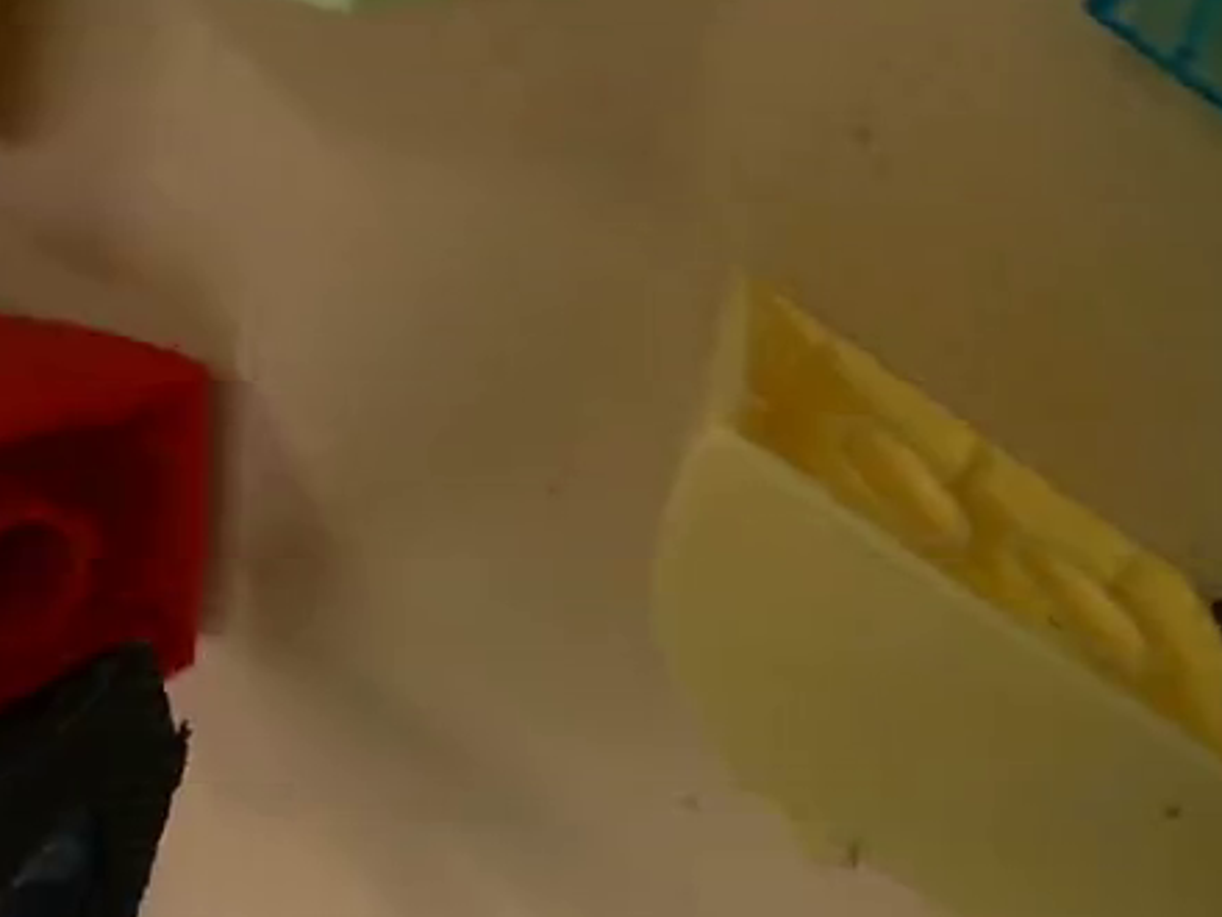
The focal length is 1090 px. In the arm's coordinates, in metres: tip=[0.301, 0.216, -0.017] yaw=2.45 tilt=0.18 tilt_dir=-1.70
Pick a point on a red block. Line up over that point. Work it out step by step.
Red block: at (1, 546)
Going straight down, the gripper lands at: (690, 638)
Gap right in the picture: about -0.055 m
Gap up in the picture: about 0.017 m
Picture right, in the arm's axes = (cos(yaw), sin(yaw)) = (cos(2.45), sin(2.45)) = (-0.770, 0.638)
Picture up, in the arm's axes = (-sin(yaw), cos(yaw)) = (-0.638, -0.770)
Move = gap right * picture right + gap up * picture up = -0.055 * (-0.770, 0.638) + 0.017 * (-0.638, -0.770) = (0.032, -0.048) m
Goal = tip + move = (0.301, 0.216) + (0.032, -0.048) = (0.333, 0.168) m
Distance to move = sqrt(0.032^2 + (-0.048)^2) = 0.058 m
Already lined up (within 0.02 m)? 0.058 >= 0.02, so no
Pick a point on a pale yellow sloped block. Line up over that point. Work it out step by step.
Pale yellow sloped block: at (959, 693)
Going straight down, the gripper lands at: (690, 638)
Gap right in the picture: about 0.020 m
Gap up in the picture: about 0.018 m, after correcting for the viewing angle (in raw pixels, the point is below the landing spot)
Picture right, in the arm's axes = (cos(yaw), sin(yaw)) = (cos(2.45), sin(2.45)) = (-0.770, 0.638)
Picture up, in the arm's axes = (-sin(yaw), cos(yaw)) = (-0.638, -0.770)
Move = gap right * picture right + gap up * picture up = 0.020 * (-0.770, 0.638) + 0.018 * (-0.638, -0.770) = (-0.027, -0.001) m
Goal = tip + move = (0.301, 0.216) + (-0.027, -0.001) = (0.274, 0.215) m
Distance to move = sqrt((-0.027)^2 + (-0.001)^2) = 0.027 m
Already lined up (within 0.02 m)? 0.027 >= 0.02, so no
